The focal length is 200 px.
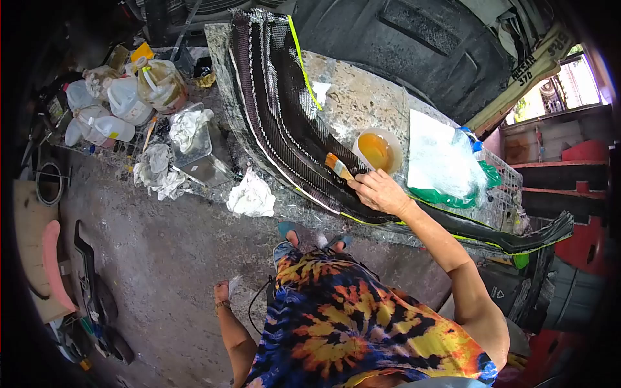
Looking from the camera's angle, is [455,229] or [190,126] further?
[455,229]

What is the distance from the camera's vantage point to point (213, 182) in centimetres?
60.7

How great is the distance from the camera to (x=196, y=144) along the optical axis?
0.39 m

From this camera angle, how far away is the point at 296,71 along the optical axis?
0.33 meters

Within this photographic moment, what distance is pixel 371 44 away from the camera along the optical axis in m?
1.12

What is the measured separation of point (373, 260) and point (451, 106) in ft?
5.09

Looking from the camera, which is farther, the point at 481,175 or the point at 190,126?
the point at 481,175

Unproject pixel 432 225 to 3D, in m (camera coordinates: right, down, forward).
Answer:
(0.261, 0.075, 0.403)

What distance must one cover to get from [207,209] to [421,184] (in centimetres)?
137.4

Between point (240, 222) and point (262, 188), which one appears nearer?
point (262, 188)

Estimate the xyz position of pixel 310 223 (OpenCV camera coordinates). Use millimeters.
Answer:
(-31, 105, 675)

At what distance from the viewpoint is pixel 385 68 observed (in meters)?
1.27

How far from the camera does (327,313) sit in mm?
299

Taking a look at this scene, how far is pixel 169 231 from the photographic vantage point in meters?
1.24

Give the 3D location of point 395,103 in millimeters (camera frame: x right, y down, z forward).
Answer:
(326, -387, 752)

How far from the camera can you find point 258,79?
29.7cm

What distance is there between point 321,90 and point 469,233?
0.92m

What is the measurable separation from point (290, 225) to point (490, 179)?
129.3 cm

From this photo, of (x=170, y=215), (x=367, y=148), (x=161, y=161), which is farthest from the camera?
(x=170, y=215)

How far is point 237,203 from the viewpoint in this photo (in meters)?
0.61

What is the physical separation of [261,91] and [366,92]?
0.56 meters

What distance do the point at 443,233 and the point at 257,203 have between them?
540mm

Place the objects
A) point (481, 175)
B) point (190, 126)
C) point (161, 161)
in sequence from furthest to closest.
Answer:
point (481, 175) → point (161, 161) → point (190, 126)
